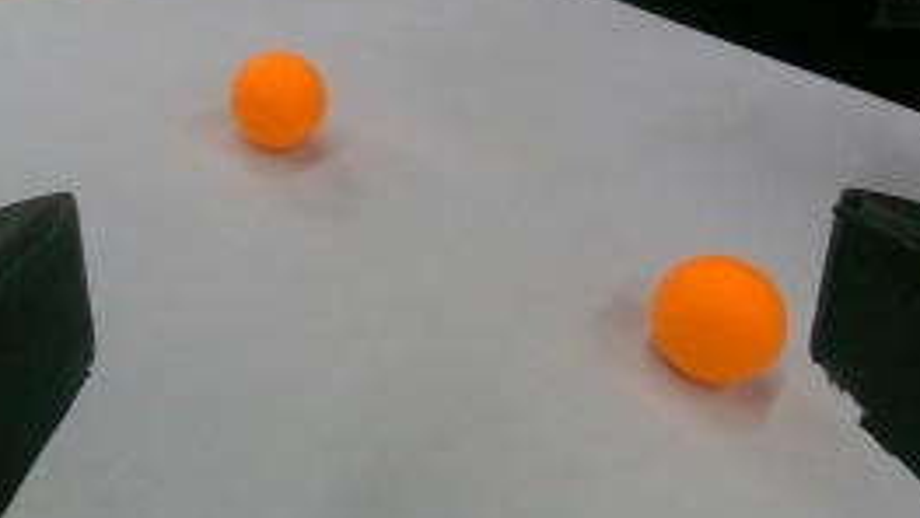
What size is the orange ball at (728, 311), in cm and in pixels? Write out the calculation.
True size ~ 3.8 cm
Opposite edges: (676, 364), (765, 275)
Size in pixels = sqrt((765 - 676)**2 + (364 - 275)**2) = 126 px
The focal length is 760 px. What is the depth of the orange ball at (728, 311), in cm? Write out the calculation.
Distance = focal length * true size / size in pixels = 760 * 3.8 / 126 = 22.9 cm
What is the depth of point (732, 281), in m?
0.229
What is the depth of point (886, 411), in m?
0.075
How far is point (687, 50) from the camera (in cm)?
50.3
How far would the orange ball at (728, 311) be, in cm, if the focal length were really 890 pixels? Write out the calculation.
Distance = focal length * true size / size in pixels = 890 * 3.8 / 126 = 26.8 cm
